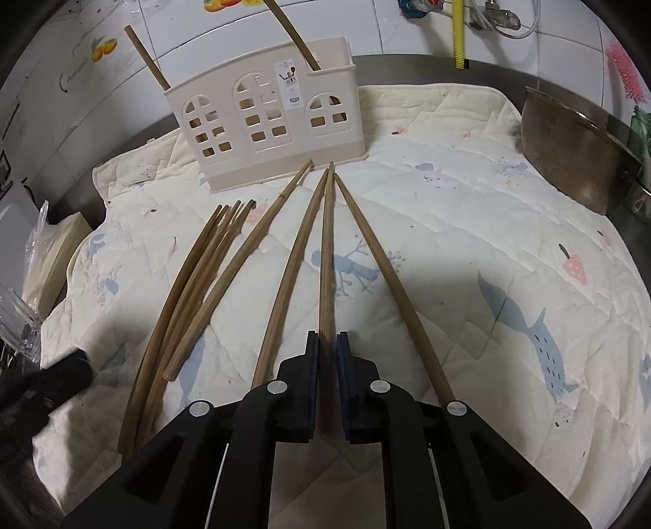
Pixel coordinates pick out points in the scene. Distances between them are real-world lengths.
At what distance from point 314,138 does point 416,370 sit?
227mm

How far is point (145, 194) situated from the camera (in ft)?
1.056

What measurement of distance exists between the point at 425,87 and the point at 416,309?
1.102ft

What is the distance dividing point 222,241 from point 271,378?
0.407ft

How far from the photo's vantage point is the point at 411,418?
63 mm

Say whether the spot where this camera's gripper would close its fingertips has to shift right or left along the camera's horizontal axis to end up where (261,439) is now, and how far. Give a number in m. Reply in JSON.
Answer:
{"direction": "left", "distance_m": 0.018}

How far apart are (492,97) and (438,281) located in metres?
0.369

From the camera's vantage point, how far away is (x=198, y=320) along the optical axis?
149 mm

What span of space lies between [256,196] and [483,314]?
221 millimetres

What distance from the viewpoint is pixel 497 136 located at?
10.15 inches

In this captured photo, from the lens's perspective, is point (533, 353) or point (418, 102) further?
point (418, 102)

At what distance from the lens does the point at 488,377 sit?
9.7cm

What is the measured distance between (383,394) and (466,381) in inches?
2.17

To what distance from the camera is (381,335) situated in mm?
125

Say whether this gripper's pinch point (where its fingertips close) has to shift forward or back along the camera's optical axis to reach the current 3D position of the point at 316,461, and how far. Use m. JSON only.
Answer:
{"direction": "back", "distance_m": 0.038}

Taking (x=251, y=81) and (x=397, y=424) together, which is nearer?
(x=397, y=424)

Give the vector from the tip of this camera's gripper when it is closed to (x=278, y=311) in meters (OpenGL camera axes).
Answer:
(-0.028, 0.016, -0.015)

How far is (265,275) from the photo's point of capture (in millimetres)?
168

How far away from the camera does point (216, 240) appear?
198 millimetres

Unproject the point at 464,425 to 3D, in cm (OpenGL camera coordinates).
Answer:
(4.2, -4.5, -5.7)

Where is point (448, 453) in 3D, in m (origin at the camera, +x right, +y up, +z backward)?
(0.036, -0.051, -0.052)

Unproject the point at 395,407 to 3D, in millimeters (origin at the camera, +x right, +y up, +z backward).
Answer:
(22, -41, -69)

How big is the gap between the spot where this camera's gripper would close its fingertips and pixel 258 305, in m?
0.052

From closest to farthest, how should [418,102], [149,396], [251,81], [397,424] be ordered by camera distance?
[397,424] → [149,396] → [251,81] → [418,102]

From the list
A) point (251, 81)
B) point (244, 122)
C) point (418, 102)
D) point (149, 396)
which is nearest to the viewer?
point (149, 396)

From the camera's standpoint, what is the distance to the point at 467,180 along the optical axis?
19.7cm

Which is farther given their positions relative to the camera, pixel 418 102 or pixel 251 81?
pixel 418 102
